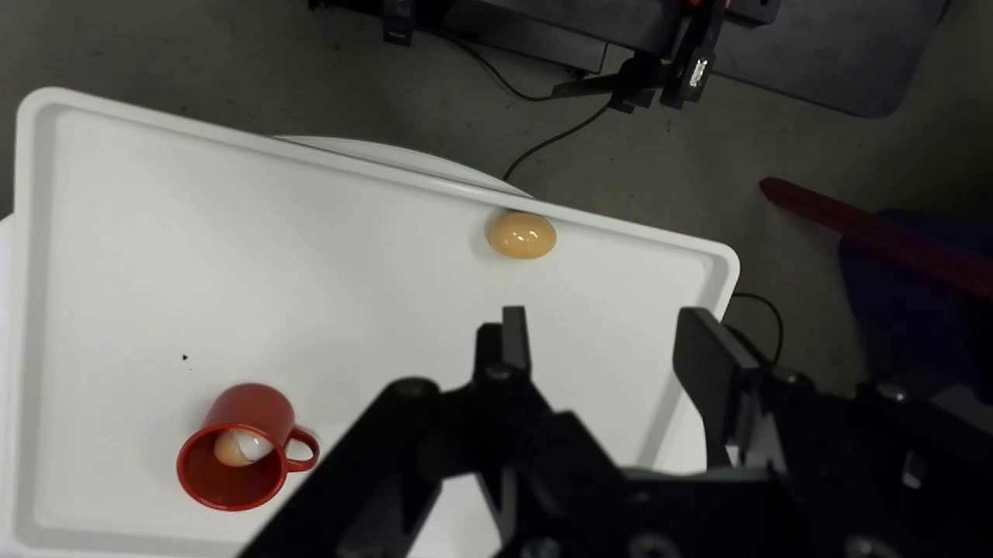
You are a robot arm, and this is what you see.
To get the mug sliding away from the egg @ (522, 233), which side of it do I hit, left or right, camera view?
Right.
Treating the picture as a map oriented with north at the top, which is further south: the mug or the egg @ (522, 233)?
The mug.
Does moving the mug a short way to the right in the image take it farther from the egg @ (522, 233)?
No.
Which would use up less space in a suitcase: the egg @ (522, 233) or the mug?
The egg.
